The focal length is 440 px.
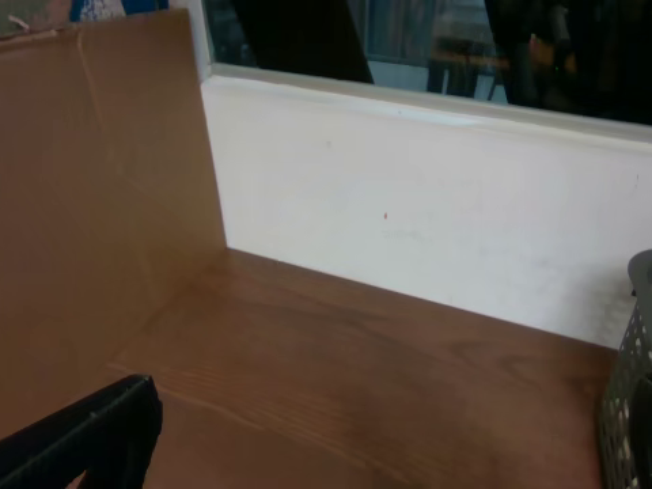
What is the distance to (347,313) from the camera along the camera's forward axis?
0.818 metres

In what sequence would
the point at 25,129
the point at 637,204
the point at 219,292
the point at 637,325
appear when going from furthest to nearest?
1. the point at 219,292
2. the point at 637,204
3. the point at 25,129
4. the point at 637,325

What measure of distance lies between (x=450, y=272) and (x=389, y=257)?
116 mm

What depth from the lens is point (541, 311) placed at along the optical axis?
0.747m

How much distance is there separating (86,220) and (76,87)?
6.95 inches

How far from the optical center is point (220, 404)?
672 mm

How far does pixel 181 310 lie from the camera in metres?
0.837

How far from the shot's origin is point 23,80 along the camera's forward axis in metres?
0.528

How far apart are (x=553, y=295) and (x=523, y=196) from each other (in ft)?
0.642

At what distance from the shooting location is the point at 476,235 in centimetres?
72.0

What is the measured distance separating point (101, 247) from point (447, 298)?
0.583m

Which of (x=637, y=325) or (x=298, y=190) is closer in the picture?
(x=637, y=325)

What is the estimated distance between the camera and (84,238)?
0.650 m

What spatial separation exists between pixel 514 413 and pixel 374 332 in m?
0.261

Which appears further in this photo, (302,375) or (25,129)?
(302,375)

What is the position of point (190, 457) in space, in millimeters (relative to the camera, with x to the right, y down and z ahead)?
(-180, 285, 607)

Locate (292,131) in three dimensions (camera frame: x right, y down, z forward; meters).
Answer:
(-0.055, -0.193, 0.762)

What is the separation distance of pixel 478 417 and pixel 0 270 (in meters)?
0.653

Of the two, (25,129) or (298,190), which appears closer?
(25,129)

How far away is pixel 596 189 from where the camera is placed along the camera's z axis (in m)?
0.597

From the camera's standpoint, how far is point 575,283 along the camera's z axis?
0.690 metres

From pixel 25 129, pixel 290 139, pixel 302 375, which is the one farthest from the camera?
pixel 290 139

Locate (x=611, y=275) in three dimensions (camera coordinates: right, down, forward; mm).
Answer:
(453, 48, 655)
